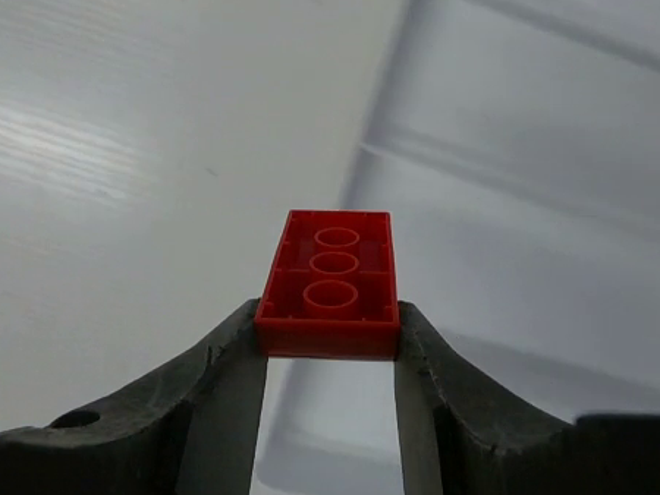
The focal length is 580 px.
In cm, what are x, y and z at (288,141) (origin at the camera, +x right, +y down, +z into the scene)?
(-2.1, -5.4, 29.5)

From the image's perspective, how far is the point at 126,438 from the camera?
0.06m

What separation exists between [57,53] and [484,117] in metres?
0.21

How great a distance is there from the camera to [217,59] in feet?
0.92

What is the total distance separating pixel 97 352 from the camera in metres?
0.34

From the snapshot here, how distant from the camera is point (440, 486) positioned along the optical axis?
0.07 m

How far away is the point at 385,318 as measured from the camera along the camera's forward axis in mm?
136

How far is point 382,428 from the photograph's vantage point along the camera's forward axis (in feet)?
1.16

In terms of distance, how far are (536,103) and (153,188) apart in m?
0.20

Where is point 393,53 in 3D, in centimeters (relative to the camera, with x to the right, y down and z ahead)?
(3.1, -9.5, 27.9)

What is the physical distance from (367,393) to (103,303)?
0.524 feet

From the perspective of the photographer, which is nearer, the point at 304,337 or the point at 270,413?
the point at 304,337

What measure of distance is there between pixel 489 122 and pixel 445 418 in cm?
23.9

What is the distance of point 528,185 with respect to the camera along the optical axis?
0.977 ft

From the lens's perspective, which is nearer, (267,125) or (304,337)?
(304,337)

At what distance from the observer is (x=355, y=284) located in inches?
5.80

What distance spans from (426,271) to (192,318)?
0.13 meters

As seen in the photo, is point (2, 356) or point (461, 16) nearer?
point (461, 16)

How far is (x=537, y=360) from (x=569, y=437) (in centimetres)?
32.0

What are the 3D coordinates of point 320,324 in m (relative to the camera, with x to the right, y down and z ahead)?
(-0.002, 0.017, 0.128)

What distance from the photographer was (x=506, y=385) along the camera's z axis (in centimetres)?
33.6

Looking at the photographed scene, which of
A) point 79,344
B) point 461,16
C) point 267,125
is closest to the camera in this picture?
point 461,16

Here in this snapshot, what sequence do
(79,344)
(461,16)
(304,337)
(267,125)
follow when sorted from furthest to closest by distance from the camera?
(79,344)
(267,125)
(461,16)
(304,337)
